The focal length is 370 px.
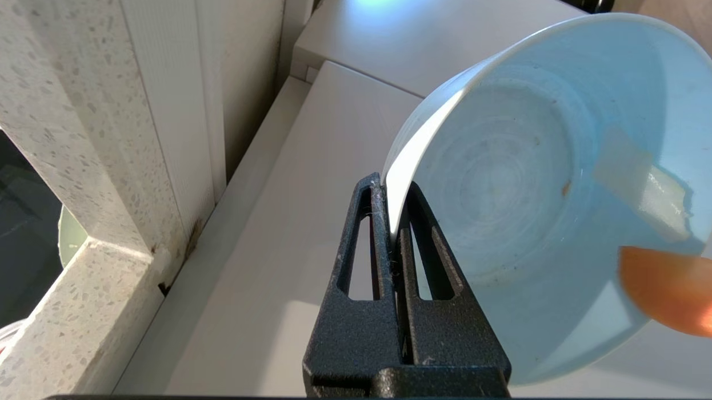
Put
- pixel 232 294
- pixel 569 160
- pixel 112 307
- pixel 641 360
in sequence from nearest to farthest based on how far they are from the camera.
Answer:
pixel 569 160 < pixel 112 307 < pixel 232 294 < pixel 641 360

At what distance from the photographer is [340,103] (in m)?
0.371

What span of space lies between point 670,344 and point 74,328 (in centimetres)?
46.1

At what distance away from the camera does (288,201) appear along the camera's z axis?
0.296 m

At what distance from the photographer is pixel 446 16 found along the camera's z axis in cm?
52.0

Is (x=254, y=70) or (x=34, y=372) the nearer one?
(x=34, y=372)

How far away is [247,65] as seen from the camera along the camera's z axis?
300 millimetres

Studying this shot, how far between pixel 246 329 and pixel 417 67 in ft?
1.122

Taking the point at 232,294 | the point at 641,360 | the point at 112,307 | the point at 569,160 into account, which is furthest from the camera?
the point at 641,360

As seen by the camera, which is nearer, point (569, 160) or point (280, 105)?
point (569, 160)

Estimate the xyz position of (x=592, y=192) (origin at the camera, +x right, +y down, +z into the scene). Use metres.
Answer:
(0.106, -0.003, 0.167)

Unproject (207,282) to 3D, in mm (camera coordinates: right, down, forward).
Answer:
(-100, 55, 247)

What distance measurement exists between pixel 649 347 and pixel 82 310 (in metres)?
0.434

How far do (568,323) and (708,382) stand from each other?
0.291 metres

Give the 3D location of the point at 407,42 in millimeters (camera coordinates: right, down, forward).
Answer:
(61, -193, 458)

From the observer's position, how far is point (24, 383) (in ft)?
0.585

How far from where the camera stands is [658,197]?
15.2 cm

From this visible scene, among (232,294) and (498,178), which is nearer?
(498,178)

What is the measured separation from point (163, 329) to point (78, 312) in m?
0.045

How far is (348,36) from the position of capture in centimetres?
43.3

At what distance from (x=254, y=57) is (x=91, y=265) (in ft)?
0.652

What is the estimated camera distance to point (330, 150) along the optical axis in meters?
0.336

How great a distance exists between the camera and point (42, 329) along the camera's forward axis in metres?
0.190
